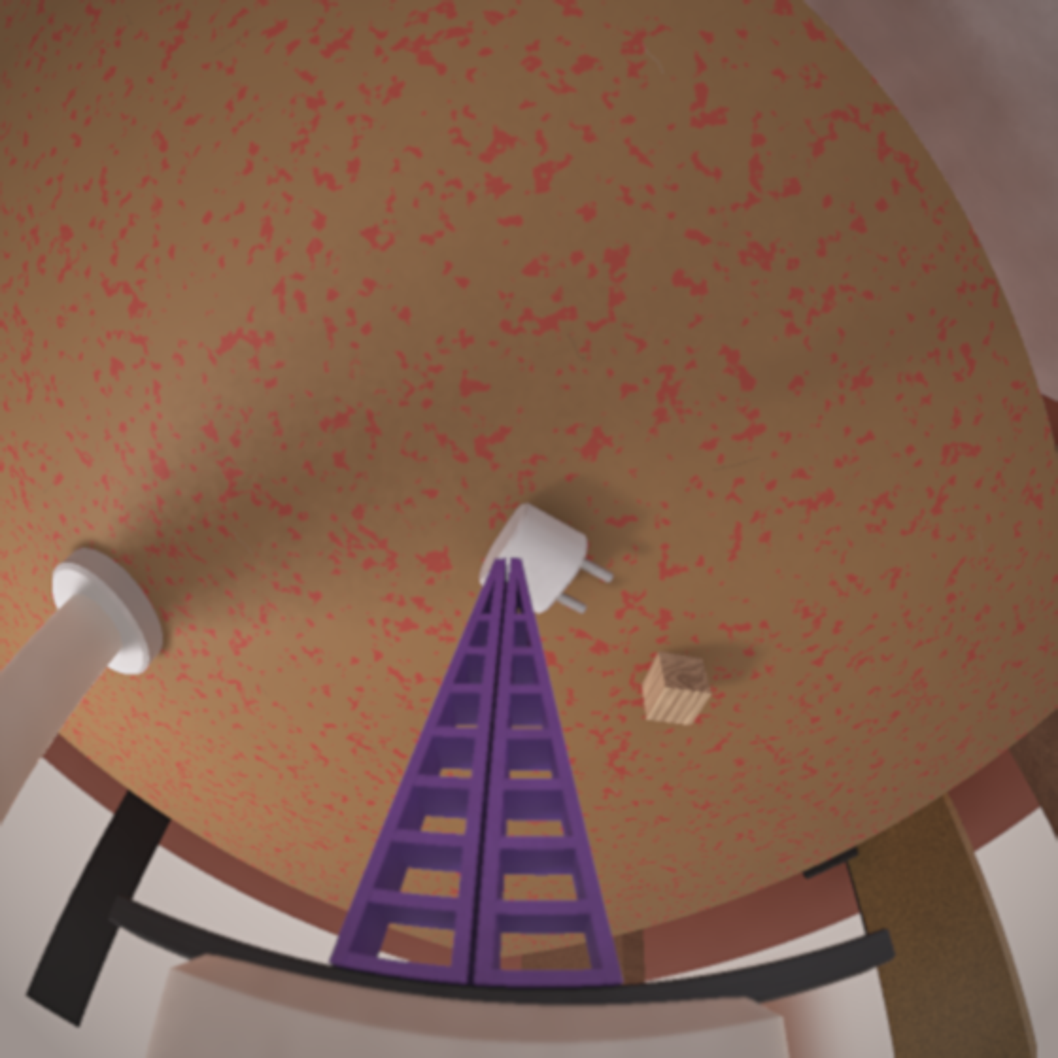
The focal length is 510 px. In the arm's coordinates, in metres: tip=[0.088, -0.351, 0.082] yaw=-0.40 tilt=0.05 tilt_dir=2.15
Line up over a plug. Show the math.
Plug: at (545, 556)
Where the gripper would land: (525, 478)
Offset right in the picture ≈ 0.009 m
Offset up in the picture ≈ -0.020 m
Picture right, in the arm's axes = (cos(yaw), sin(yaw)) = (cos(-0.40), sin(-0.40)) = (0.921, -0.389)
Picture up, in the arm's axes = (-sin(yaw), cos(yaw)) = (0.389, 0.921)
Move = offset right × picture right + offset up × picture up = 0.009 × (0.921, -0.389) + (-0.020) × (0.389, 0.921) = (0.001, -0.022) m
Goal = tip + move = (0.088, -0.351) + (0.001, -0.022) = (0.089, -0.373) m
Distance to move = √(0.001² + (-0.022)²) = 0.022 m
Lined up before moving (within 0.02 m)? 0.022 ≥ 0.02, so no
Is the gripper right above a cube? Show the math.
Cube: at (675, 688)
Where the gripper would land: (525, 478)
Offset right in the picture ≈ 0.067 m
Offset up in the picture ≈ -0.091 m
Picture right, in the arm's axes = (cos(yaw), sin(yaw)) = (cos(-0.40), sin(-0.40)) = (0.921, -0.389)
Picture up, in the arm's axes = (-sin(yaw), cos(yaw)) = (0.389, 0.921)
Move = offset right × picture right + offset up × picture up = 0.067 × (0.921, -0.389) + (-0.091) × (0.389, 0.921) = (0.026, -0.110) m
Goal = tip + move = (0.088, -0.351) + (0.026, -0.110) = (0.114, -0.461) m
Distance to move = √(0.026² + (-0.110)²) = 0.113 m
Lined up (within 0.02 m)? 0.113 ≥ 0.02, so no
